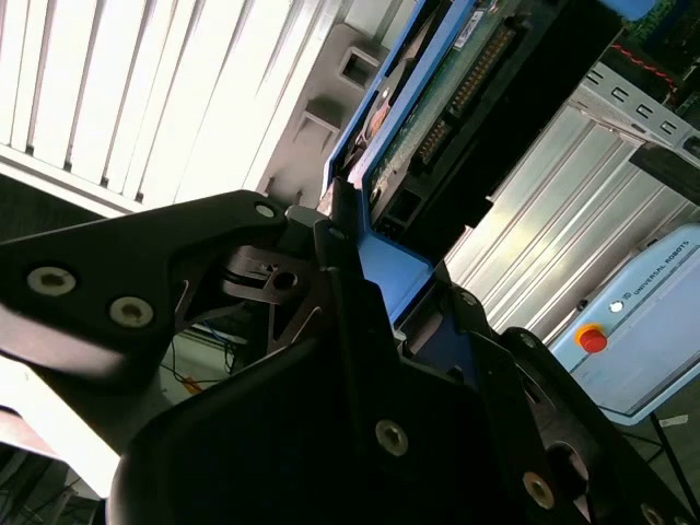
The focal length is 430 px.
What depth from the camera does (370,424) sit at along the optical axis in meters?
0.069

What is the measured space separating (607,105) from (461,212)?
0.726ft

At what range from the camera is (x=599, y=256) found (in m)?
0.530

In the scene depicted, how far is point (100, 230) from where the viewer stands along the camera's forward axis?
81mm

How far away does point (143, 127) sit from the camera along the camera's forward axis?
0.448 metres

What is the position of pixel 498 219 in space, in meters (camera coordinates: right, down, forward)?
(0.174, -0.047, 0.504)

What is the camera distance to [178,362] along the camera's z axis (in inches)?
58.63

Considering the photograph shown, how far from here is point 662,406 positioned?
1.859m

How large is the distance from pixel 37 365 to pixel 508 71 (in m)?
0.120

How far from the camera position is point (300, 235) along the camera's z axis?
0.379ft

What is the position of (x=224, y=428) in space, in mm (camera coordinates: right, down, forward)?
(-18, 24, 62)

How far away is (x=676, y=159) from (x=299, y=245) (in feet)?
1.074

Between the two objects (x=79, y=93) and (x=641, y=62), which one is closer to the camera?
(x=641, y=62)

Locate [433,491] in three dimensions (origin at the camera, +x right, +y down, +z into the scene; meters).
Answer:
(0.013, 0.036, 0.067)

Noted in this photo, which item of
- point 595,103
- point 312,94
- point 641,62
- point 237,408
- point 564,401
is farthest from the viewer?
point 312,94

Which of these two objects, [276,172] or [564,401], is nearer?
[564,401]

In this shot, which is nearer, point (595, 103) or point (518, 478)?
point (518, 478)

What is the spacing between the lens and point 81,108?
0.438 meters

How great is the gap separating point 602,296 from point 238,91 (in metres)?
0.473

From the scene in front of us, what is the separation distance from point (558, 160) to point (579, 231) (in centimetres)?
9.9

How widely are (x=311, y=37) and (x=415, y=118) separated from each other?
1.026 ft

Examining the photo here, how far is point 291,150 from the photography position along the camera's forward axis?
45.3 centimetres

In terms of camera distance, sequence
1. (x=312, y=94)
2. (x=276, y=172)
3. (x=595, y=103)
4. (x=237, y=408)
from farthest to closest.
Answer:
(x=276, y=172) → (x=312, y=94) → (x=595, y=103) → (x=237, y=408)
